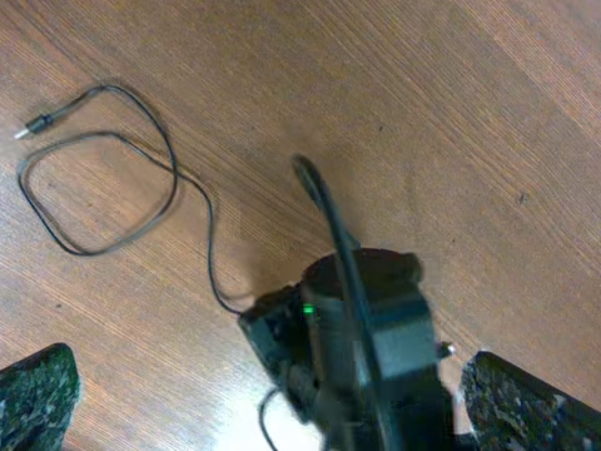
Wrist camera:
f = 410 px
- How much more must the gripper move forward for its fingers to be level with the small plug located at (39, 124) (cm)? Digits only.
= 28.1
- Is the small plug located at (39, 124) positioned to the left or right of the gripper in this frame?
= left
